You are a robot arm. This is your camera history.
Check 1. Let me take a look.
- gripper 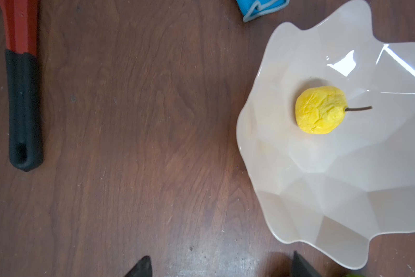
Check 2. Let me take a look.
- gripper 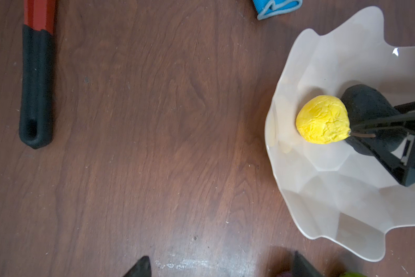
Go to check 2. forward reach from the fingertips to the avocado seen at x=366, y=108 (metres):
0.16
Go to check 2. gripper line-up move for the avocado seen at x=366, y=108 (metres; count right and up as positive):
[0.18, 0.04]
